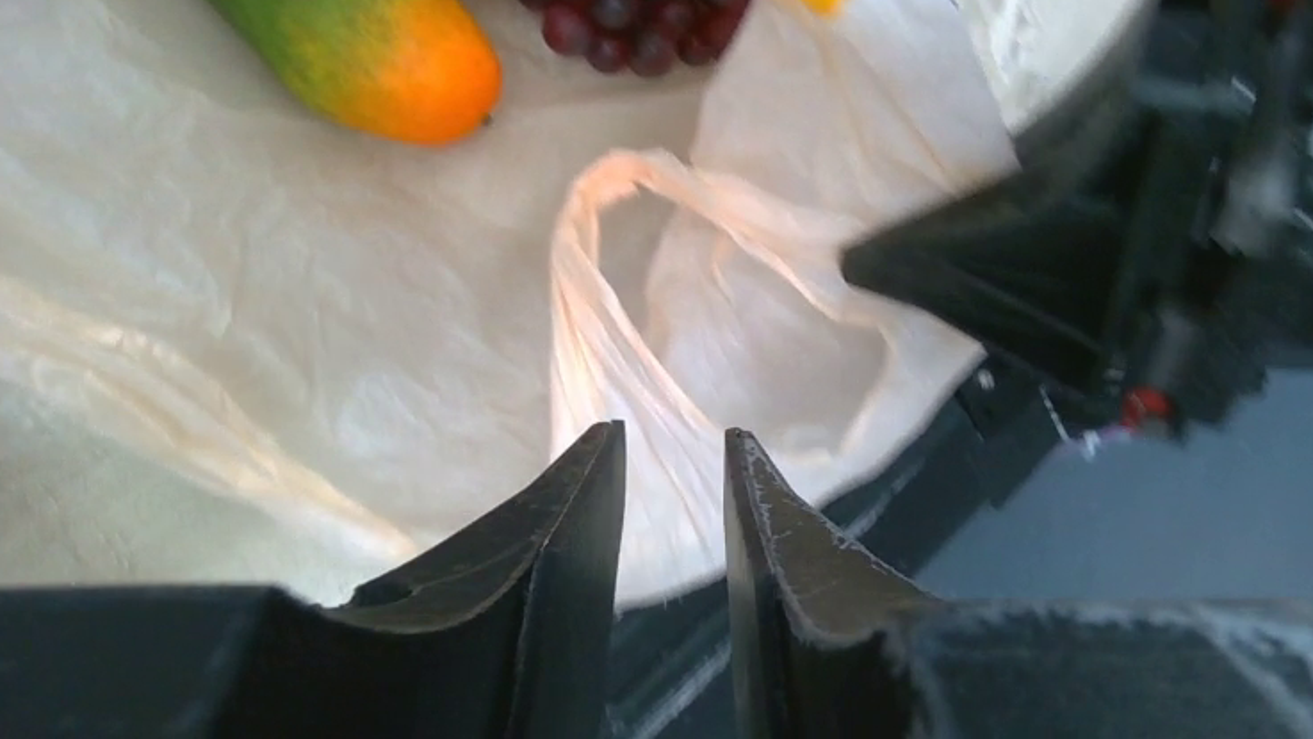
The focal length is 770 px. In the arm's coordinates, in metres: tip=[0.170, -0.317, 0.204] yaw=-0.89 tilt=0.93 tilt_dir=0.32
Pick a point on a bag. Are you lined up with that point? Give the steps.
Bag: pixel (264, 284)
Spot straight below the gripper: (571, 406)
Offset right in the picture ≈ -0.085 m
Offset up in the picture ≈ 0.037 m
Picture right, in the arm's axes = (cos(yaw), sin(yaw)) = (cos(-0.89), sin(-0.89)) = (0.629, -0.777)
Picture up, in the arm's axes = (-sin(yaw), cos(yaw)) = (0.777, 0.629)
Move = offset right * picture right + offset up * picture up = -0.085 * (0.629, -0.777) + 0.037 * (0.777, 0.629) = (-0.025, 0.089) m
New position = tip + move = (0.170, -0.317) + (-0.025, 0.089) = (0.145, -0.228) m
Distance to move = sqrt((-0.025)^2 + 0.089^2) = 0.092 m
Lined up (within 0.02 m)? 0.092 >= 0.02, so no
